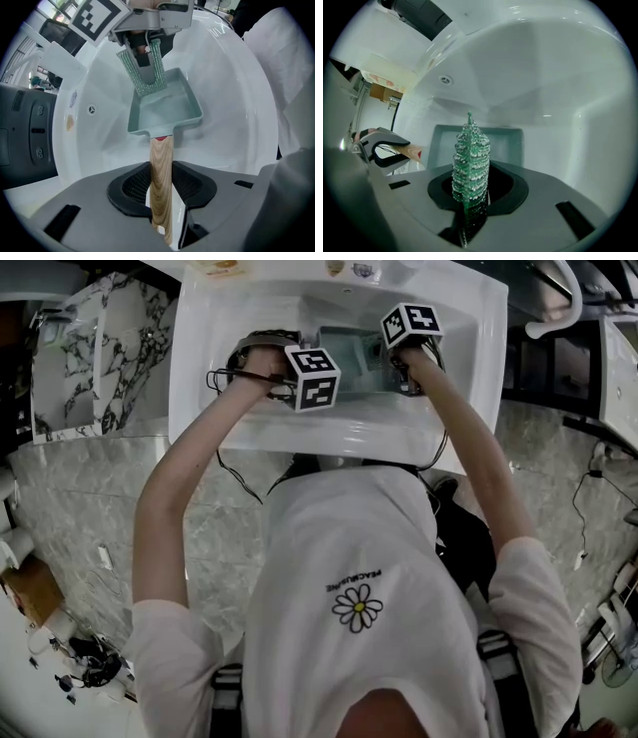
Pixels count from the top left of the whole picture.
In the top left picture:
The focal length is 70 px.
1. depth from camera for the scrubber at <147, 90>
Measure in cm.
Around 17.0 centimetres.
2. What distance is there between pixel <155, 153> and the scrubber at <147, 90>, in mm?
Estimated: 145 millimetres.
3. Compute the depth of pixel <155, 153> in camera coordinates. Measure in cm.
About 10.1 centimetres.
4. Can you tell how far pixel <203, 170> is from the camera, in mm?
Roughly 62 millimetres.
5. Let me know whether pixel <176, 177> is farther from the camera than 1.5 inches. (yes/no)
Yes
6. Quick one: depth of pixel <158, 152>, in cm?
10.0 centimetres from the camera.
